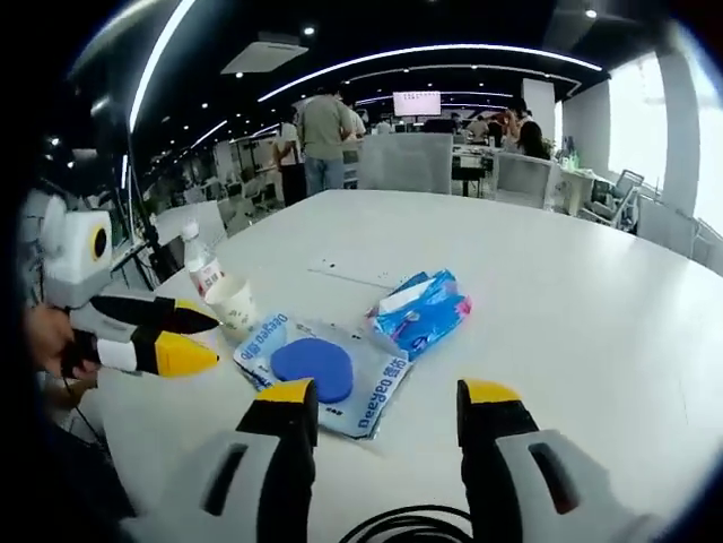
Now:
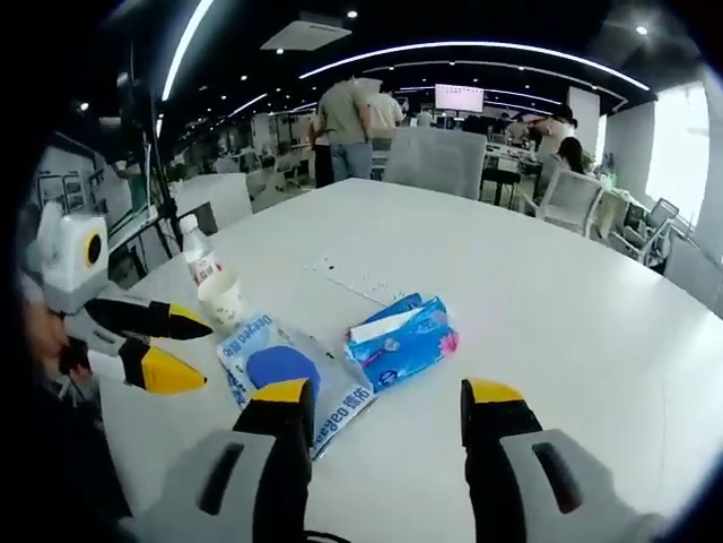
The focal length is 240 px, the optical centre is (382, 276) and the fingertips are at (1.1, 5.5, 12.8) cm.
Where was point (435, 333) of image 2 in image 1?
[449, 301]
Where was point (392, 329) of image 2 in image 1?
[414, 299]
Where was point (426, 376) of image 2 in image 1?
[450, 340]
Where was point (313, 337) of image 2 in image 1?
[334, 324]
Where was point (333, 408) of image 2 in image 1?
[375, 382]
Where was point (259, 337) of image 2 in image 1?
[277, 336]
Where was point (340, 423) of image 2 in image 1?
[387, 393]
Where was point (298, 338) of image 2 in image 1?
[320, 328]
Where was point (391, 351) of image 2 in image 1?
[414, 321]
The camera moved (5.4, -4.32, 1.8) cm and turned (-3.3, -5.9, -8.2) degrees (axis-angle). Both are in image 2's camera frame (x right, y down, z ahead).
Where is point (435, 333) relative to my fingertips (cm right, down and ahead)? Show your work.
In image 1: (449, 301)
Lens distortion: small
Without the rotation = (449, 301) rotated by (3.3, 5.9, 8.2) degrees = (473, 299)
Shift in x = 473 − 435 = 38 px
Pixels from centre = 473 − 382 = 91 px
Depth = (focal length × move right − pixels from centre × move ahead) / shift = (240 × 5.4 − 91 × 1.8) / 38 = (1296 − 163.8) / 38 = 1132.2 / 38 = 29.8 cm
Right of the camera ≈ 6.9 cm
Down from the camera ≈ 7.4 cm
Offset = (right, down, depth) − fingertips = (6.9, 7.4, 29.8) − (1.1, 5.5, 12.8) = (5.8, 1.9, 17.0) cm
Between the fingers? no
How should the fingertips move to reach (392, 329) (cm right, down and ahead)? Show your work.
In image 1: (414, 299)
Lens distortion: small
Without the rotation = (414, 299) rotated by (3.3, 5.9, 8.2) degrees = (437, 292)
Shift in x = 437 − 392 = 45 px
Pixels from centre = 437 − 382 = 55 px
Depth = (focal length × move right − pixels from centre × move ahead) / shift = (240 × 5.4 − 55 × 1.8) / 45 = (1296 − 99) / 45 = 1197 / 45 = 26.6 cm
Right of the camera ≈ 1.1 cm
Down from the camera ≈ 6.1 cm
Offset = (right, down, depth) − fingertips = (1.1, 6.1, 26.6) − (1.1, 5.5, 12.8) = (0.0, 0.6, 13.8) cm
Between the fingers? no
